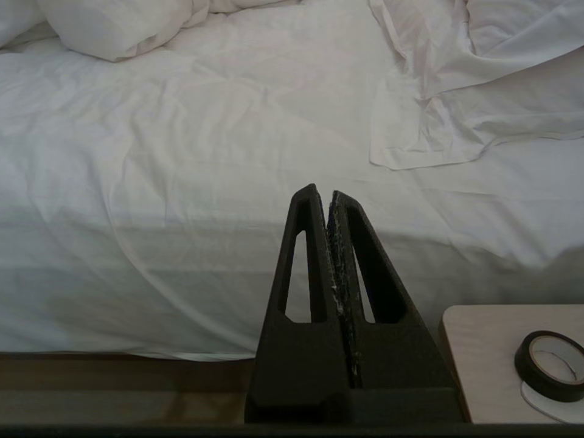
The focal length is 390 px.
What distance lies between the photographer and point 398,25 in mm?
657

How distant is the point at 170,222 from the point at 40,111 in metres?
0.281

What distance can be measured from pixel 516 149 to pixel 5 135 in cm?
58.5

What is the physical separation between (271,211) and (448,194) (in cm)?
18.3

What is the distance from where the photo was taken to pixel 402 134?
452mm

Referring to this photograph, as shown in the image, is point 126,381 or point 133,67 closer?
point 133,67

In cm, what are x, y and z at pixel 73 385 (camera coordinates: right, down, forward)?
(-49.2, 37.4, 88.9)

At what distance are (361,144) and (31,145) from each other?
376 millimetres

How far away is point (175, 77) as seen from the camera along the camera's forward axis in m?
0.601

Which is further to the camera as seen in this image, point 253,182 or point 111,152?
point 111,152

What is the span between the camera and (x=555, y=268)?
0.408m

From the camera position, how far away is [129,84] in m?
0.588

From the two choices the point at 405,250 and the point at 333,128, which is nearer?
the point at 405,250

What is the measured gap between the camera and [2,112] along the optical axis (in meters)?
0.529

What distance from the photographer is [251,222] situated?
400mm

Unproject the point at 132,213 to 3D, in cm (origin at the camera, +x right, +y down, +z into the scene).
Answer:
(-16.6, -0.6, 41.2)

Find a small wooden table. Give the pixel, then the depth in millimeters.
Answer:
(493, 340), 348 millimeters

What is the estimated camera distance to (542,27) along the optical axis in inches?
15.50
